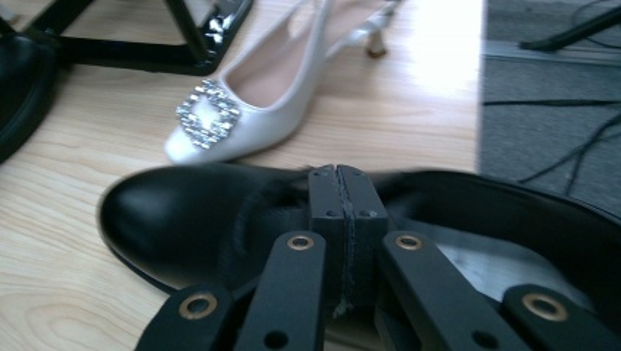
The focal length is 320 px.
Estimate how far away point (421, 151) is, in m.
0.241
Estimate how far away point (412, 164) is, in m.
0.237
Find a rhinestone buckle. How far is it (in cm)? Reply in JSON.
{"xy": [205, 132], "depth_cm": 23.1}
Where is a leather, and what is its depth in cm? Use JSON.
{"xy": [28, 69], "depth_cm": 30.4}
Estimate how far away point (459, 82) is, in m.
0.270
